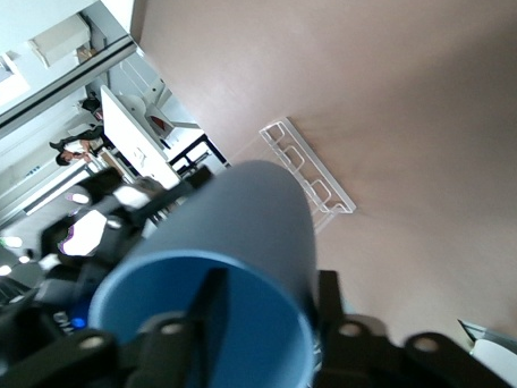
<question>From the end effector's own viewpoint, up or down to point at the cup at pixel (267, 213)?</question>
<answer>up</answer>
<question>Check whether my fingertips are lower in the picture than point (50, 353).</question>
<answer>no</answer>
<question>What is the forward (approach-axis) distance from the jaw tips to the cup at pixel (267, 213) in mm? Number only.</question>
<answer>7</answer>
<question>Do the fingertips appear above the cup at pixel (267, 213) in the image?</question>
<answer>no</answer>
